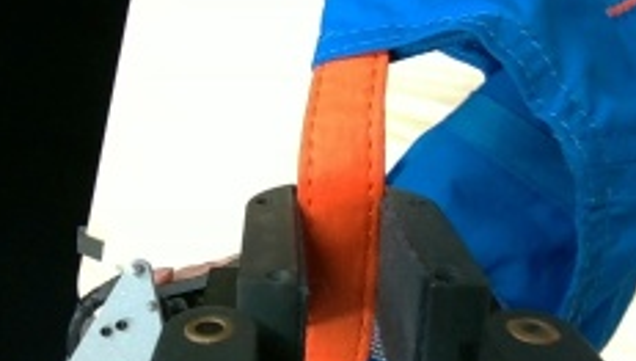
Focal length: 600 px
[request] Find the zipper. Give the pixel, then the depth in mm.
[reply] No zipper in this image
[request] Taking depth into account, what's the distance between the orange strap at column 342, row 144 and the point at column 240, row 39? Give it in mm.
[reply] 395
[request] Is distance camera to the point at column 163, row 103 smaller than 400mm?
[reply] No
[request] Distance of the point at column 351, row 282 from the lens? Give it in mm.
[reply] 111
